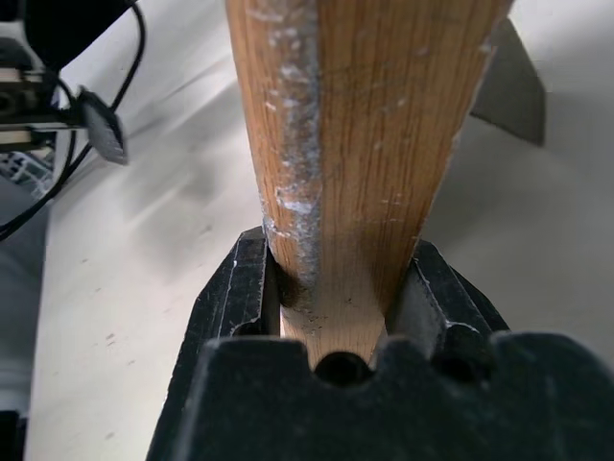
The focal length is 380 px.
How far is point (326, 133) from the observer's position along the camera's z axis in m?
0.06

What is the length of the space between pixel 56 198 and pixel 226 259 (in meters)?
0.33

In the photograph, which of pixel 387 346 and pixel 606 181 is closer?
pixel 387 346

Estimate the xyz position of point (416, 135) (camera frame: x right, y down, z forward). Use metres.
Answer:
(0.018, -0.015, 0.060)

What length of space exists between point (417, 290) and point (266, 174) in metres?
0.04

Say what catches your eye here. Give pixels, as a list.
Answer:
- dark fold-out stand [510,81]

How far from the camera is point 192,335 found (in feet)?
0.21

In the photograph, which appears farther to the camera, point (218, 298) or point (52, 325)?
point (52, 325)

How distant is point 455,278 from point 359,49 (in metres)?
0.05

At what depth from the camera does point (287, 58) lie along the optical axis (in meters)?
0.05

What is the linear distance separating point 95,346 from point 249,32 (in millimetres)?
218

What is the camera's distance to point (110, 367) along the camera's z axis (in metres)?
0.20

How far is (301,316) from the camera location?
3.59 inches

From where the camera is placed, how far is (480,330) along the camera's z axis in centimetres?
6.3

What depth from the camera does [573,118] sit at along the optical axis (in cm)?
13.7

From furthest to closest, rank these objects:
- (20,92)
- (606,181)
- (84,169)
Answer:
(84,169) → (20,92) → (606,181)

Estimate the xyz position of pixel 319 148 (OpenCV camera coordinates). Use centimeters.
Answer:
(0.3, -1.3, 6.1)

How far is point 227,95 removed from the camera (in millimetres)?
271
